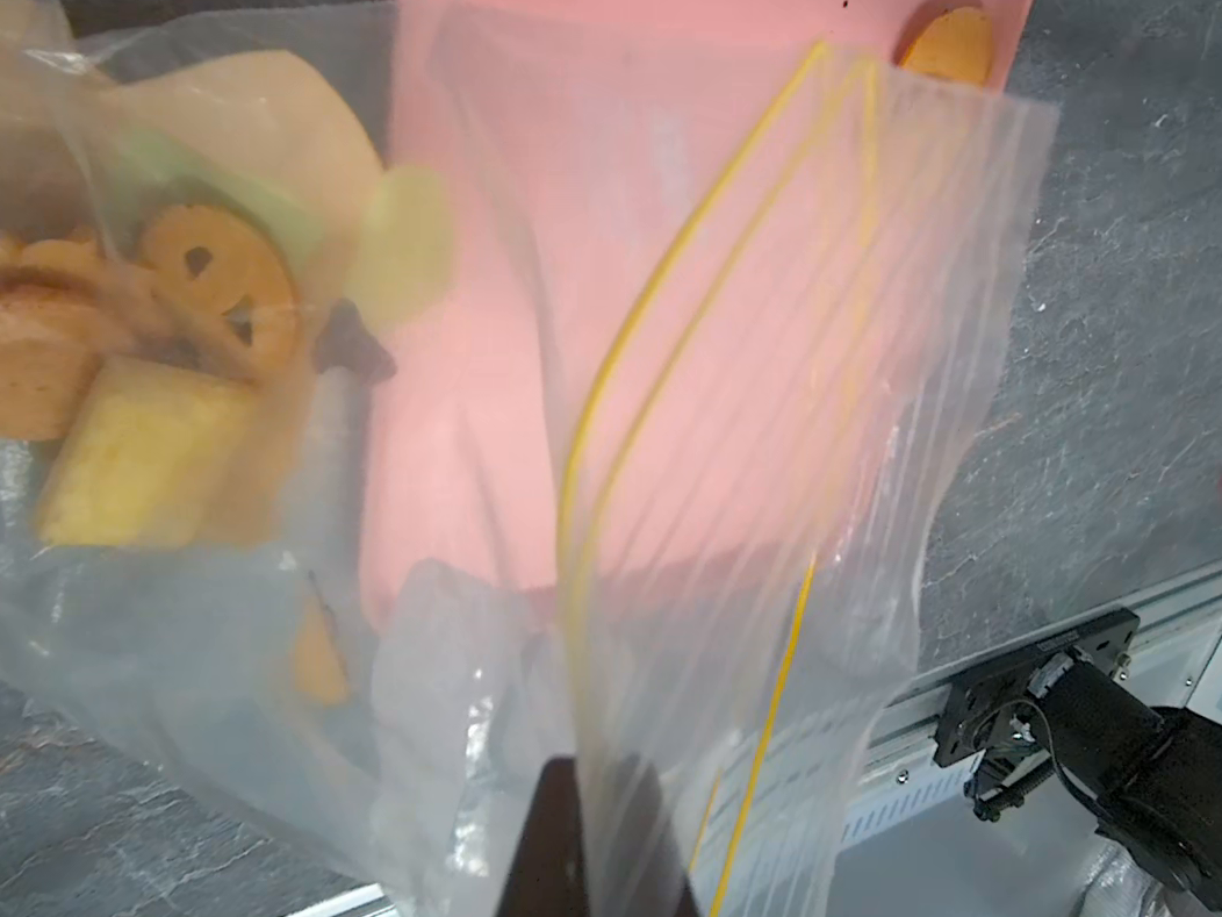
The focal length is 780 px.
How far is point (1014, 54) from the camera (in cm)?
27.7
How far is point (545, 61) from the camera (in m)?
0.21
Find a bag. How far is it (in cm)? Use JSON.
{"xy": [455, 358], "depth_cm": 22.5}
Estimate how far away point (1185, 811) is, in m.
0.43
